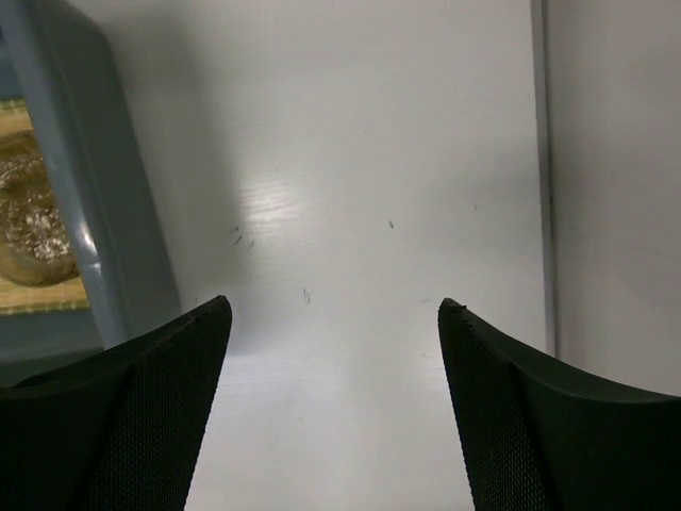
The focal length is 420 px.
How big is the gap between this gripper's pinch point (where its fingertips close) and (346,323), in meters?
0.283

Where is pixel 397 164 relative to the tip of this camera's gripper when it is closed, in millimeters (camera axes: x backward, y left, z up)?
(-244, -50, 102)

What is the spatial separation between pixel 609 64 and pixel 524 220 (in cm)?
14.3

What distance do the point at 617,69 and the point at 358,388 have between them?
1.175 feet

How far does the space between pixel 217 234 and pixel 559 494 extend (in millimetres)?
395

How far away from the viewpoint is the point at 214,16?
38.3 centimetres

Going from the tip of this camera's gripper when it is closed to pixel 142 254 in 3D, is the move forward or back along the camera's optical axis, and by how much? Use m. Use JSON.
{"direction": "forward", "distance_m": 0.204}

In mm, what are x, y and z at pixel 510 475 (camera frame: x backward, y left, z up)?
(-83, -32, -45)

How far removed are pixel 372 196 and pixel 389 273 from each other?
0.077 metres

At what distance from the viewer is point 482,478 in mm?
101

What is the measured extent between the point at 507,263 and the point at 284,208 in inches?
8.74

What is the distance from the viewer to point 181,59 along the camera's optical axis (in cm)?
39.2

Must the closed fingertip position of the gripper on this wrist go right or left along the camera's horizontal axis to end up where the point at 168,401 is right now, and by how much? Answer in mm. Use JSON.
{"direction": "left", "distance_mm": 38}

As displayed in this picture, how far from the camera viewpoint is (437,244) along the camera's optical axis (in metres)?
0.403

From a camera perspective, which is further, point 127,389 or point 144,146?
point 144,146

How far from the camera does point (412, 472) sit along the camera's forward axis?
45.3 cm

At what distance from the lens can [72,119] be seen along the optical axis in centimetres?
27.3

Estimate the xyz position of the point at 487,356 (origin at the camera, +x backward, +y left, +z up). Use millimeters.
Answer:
(-96, -32, -24)

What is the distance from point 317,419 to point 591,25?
438 mm

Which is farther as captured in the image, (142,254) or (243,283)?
(243,283)

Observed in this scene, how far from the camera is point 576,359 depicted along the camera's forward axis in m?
0.401

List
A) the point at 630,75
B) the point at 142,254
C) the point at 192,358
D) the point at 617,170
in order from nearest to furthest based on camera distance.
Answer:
the point at 192,358 < the point at 630,75 < the point at 617,170 < the point at 142,254

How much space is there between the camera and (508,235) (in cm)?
39.6

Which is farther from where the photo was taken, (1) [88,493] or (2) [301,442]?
(2) [301,442]

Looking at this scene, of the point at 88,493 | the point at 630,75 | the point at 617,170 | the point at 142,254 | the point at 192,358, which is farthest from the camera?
the point at 142,254

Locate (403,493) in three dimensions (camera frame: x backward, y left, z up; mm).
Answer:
(-460, -60, -267)

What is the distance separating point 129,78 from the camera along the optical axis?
0.398 metres
